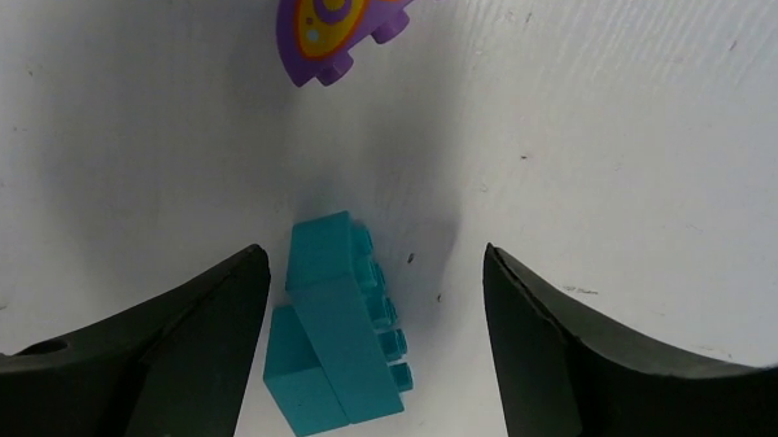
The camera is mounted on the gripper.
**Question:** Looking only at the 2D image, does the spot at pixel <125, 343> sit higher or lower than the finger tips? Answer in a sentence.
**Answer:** In the 2D image, the spot at pixel <125, 343> appears lower than the finger tips.

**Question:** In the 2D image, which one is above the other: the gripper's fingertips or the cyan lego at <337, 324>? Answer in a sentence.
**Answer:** The gripper's fingertips appear above the cyan lego at <337, 324> in the 2D image.

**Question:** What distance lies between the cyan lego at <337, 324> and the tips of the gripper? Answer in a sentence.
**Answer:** From the end effector fingertips to the cyan lego at <337, 324> it is 2.4 centimeters.

